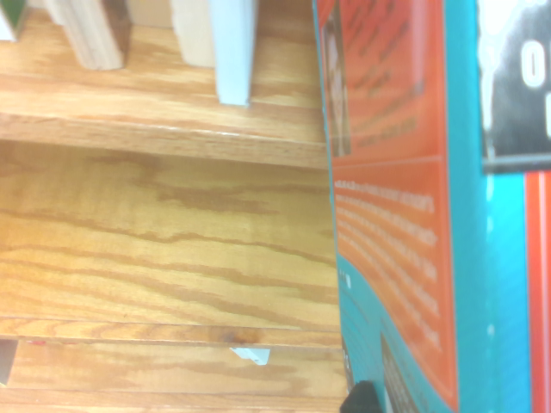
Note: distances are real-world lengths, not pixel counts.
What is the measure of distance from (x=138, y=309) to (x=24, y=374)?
42.6cm

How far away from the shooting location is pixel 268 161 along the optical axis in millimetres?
231

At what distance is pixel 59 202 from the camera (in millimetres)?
560

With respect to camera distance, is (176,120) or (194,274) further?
(194,274)

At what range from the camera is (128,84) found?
221mm

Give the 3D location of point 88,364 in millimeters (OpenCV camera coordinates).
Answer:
(-299, 259, 836)

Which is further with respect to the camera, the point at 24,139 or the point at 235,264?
the point at 235,264

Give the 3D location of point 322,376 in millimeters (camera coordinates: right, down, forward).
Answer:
(77, 294, 880)

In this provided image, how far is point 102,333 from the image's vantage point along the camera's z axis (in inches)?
19.66

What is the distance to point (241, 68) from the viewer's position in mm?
203

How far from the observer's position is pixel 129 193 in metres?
0.577

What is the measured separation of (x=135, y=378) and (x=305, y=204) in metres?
0.446

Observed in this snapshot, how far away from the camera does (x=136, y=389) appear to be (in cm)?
83.2

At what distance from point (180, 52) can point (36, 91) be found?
6.2cm

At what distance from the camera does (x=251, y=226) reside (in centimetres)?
57.8

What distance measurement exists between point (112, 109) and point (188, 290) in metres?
0.344

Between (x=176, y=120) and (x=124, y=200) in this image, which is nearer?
(x=176, y=120)

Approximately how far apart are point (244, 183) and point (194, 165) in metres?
0.063

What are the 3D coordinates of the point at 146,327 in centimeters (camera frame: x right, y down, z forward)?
(-12.6, 12.2, 50.8)

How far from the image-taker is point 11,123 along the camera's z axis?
0.689 ft

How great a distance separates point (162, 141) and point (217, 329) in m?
0.333
